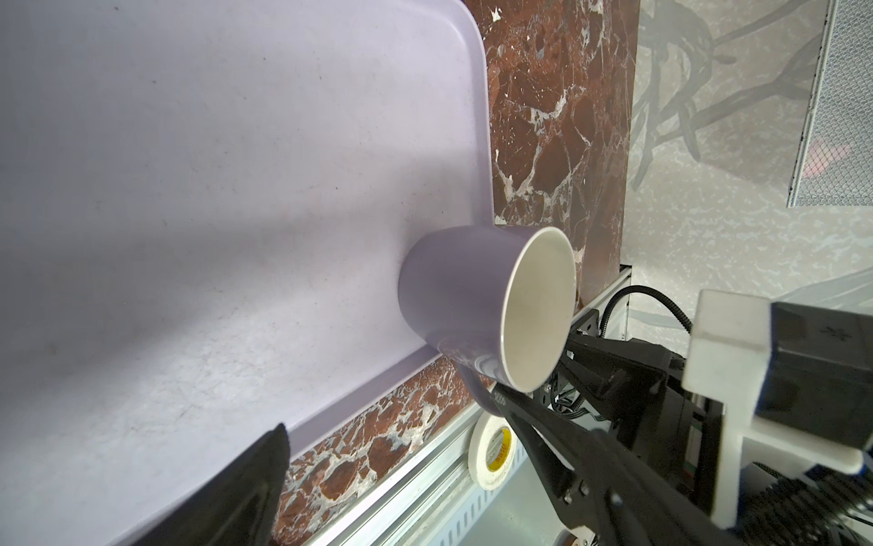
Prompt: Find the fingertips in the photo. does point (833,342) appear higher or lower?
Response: higher

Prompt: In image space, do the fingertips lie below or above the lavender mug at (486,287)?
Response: below

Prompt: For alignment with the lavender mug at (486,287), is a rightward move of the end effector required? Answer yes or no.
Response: yes

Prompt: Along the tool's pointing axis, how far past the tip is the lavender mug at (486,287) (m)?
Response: 0.07

